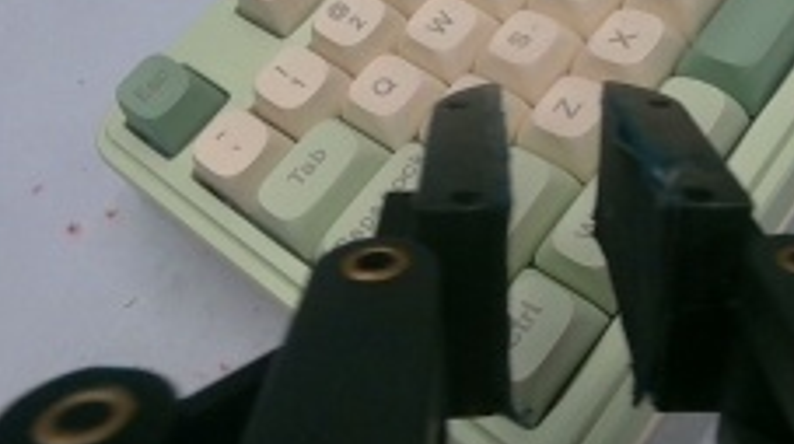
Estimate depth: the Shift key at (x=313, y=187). 15.1 centimetres.
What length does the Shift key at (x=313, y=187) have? 2.6 centimetres.
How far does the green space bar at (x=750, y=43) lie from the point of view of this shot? 14.3 centimetres.
